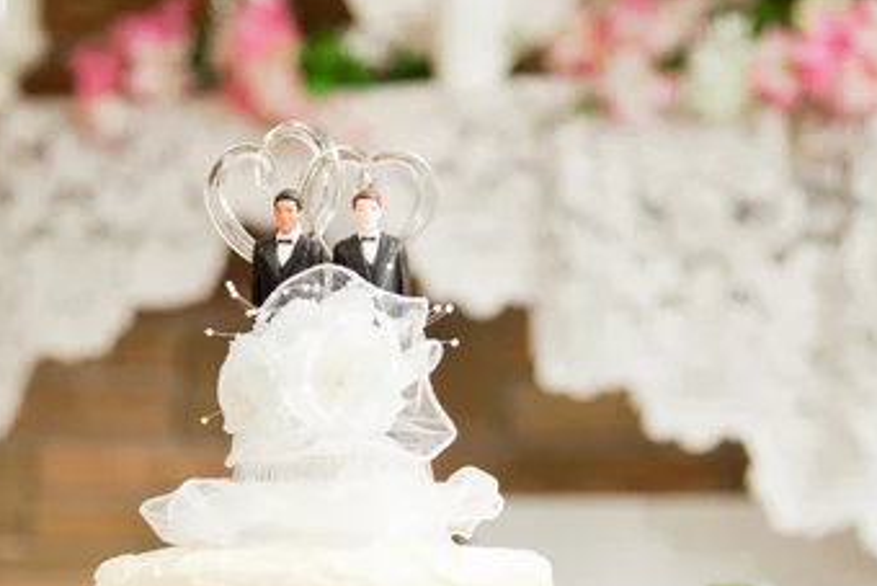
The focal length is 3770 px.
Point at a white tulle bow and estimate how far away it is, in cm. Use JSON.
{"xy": [323, 509], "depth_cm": 174.5}
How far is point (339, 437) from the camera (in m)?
1.741
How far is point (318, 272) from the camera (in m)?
1.767
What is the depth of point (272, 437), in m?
1.751
